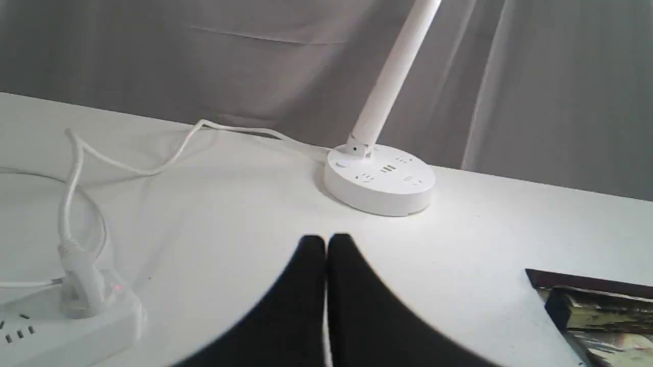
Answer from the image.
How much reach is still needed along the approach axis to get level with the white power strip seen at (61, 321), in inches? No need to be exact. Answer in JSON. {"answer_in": 6}
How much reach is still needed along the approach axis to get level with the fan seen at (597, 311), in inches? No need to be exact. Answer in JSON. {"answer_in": 10}
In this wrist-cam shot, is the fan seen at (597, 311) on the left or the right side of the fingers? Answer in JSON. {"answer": "right"}
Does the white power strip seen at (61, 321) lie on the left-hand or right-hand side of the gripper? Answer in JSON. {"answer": "left"}
